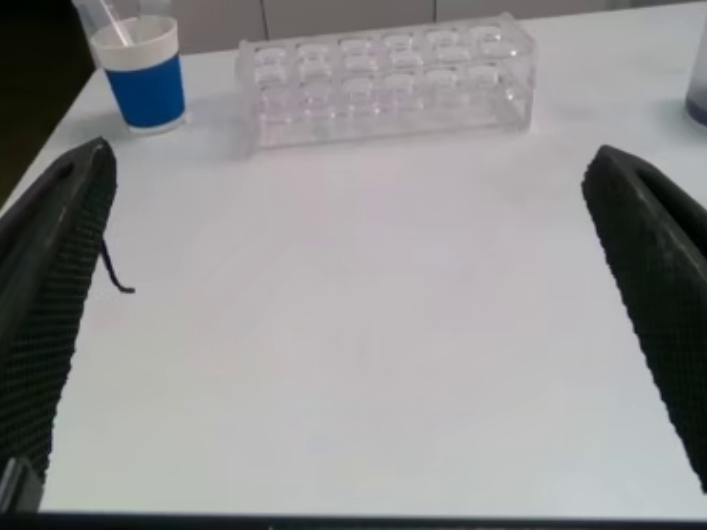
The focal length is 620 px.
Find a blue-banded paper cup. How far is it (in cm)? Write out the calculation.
Location: (140, 65)
Endpoints: (132, 19), (144, 133)
Apparent size = √((144 − 132)² + (133 − 19)²) = 115 px
Physical size ≈ 10.8 cm
Distance from the camera = focal length × physical size ÷ apparent size = 620 × 10.8 ÷ 115 = 58.2 cm
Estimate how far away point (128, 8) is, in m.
1.33
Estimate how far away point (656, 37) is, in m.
0.63
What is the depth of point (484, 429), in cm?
29.5
